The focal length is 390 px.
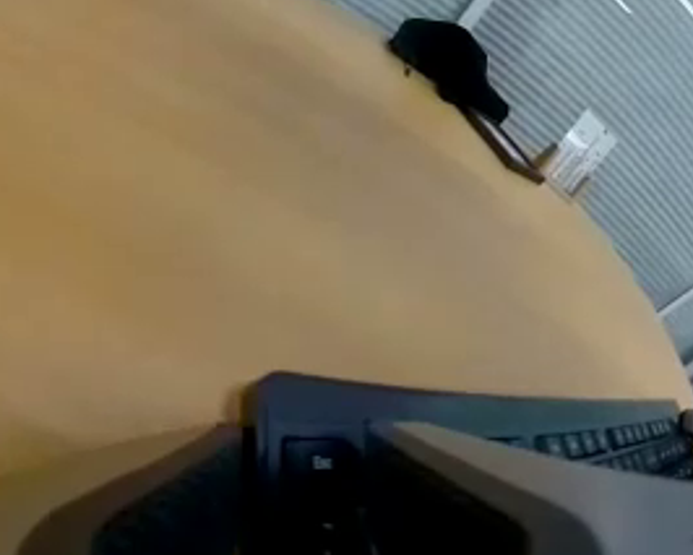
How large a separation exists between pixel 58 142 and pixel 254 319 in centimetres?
11.2

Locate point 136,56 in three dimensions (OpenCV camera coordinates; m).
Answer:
(-0.128, -0.136, 0.197)

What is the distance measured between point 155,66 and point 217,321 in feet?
0.57

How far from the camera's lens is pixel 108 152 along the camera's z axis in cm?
14.6

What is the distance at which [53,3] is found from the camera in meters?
0.18

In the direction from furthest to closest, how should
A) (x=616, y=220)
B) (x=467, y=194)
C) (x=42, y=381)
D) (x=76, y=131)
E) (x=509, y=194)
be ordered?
1. (x=616, y=220)
2. (x=509, y=194)
3. (x=467, y=194)
4. (x=76, y=131)
5. (x=42, y=381)

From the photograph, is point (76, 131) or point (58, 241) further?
point (76, 131)

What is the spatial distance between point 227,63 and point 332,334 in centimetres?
21.8

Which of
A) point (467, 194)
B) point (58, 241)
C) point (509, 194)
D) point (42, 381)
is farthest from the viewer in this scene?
point (509, 194)

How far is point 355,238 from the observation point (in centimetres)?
21.4

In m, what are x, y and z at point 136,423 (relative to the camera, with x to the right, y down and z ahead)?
(-0.057, 0.042, 0.097)

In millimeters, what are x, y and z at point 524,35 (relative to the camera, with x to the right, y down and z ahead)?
(407, -524, 743)

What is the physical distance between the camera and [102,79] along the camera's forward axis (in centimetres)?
16.9

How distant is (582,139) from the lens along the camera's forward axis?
622 millimetres

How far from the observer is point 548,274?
1.204ft

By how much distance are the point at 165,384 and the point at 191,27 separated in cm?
28.6

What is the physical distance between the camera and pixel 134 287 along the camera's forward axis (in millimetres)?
121

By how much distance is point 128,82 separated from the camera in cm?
18.0

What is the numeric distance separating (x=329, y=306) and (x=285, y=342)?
0.108 feet

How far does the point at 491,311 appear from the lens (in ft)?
0.83

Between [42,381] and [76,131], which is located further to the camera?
[76,131]

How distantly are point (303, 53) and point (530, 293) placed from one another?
12.22 inches
